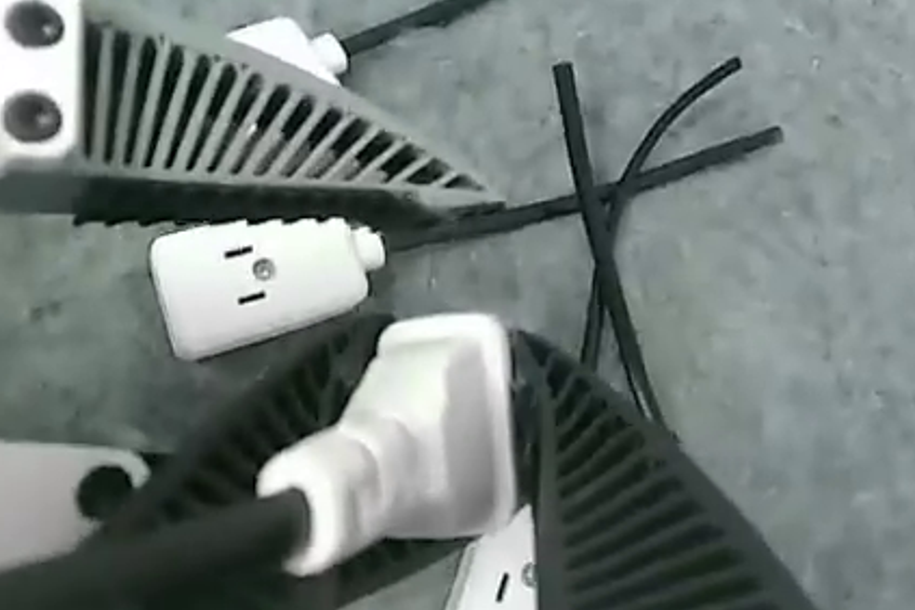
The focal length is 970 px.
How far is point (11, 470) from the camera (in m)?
0.093
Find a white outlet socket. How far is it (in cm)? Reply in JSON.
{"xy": [252, 288], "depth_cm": 23.8}
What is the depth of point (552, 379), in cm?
12.0
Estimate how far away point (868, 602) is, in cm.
27.3
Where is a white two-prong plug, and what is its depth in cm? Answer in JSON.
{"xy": [425, 429], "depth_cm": 9.4}
